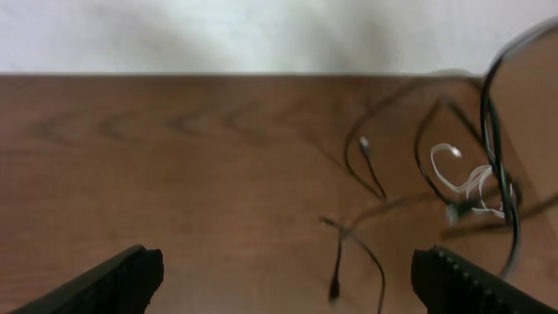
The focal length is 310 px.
### Compare the spot at (x=189, y=117) with the spot at (x=100, y=170): which one is closer to the camera?
The spot at (x=100, y=170) is the nearer one.

### distance camera the spot at (x=525, y=282)
In millimetres, please.
677 mm from the camera.

### Tell me the distance from the viewpoint to the spot at (x=325, y=270). In millimetres, please.
Somewhere near 542 mm.

